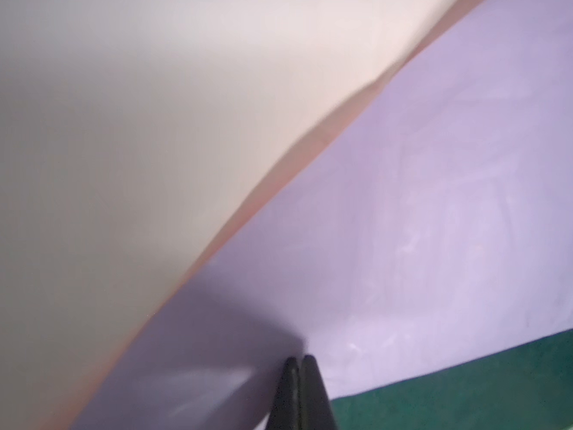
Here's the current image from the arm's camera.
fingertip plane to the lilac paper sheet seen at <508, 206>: 2 cm.
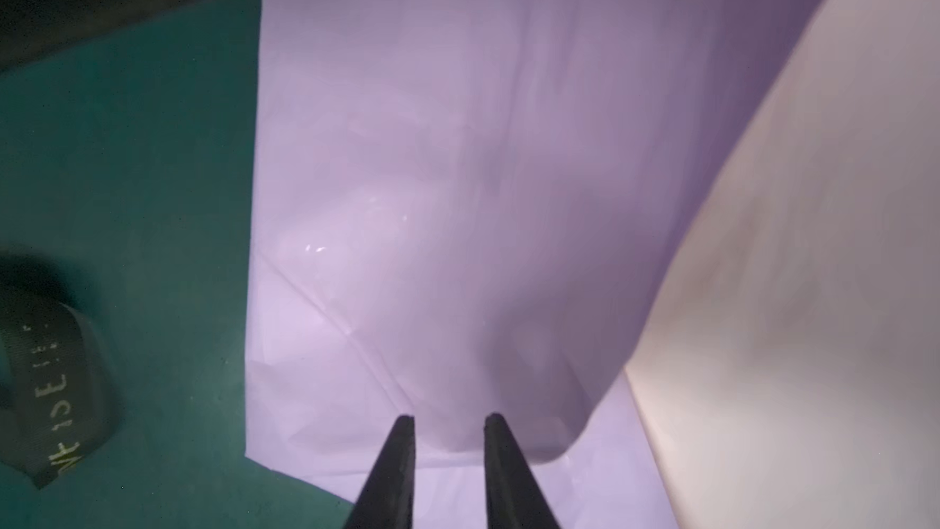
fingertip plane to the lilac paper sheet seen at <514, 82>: 10 cm.
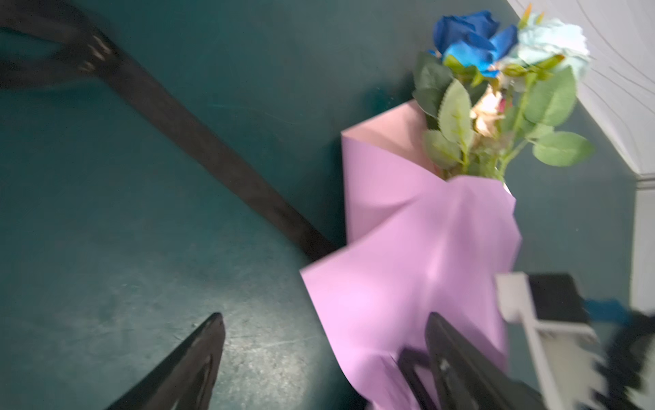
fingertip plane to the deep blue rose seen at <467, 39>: 24 cm.
